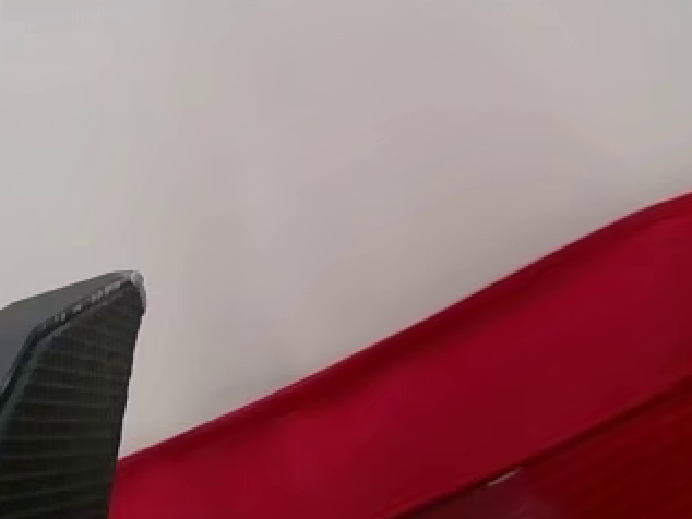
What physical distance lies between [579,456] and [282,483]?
1.94 inches

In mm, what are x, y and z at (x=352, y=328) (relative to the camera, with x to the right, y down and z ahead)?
(1, 13, 162)

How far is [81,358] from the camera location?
0.082 m

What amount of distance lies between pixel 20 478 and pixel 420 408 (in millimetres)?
92

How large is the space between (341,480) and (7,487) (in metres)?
0.086

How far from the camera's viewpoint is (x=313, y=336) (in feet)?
0.533

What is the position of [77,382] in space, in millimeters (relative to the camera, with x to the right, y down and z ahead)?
(-25, 11, 81)

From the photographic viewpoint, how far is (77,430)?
0.080 metres

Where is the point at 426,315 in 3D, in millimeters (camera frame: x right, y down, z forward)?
(15, 10, 161)

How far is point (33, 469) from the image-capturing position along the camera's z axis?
7.0cm

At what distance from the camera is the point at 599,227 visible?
16.2 centimetres

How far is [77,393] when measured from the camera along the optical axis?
81mm

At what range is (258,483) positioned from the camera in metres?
0.147

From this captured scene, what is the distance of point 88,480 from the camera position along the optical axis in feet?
0.272

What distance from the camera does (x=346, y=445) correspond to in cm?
14.9
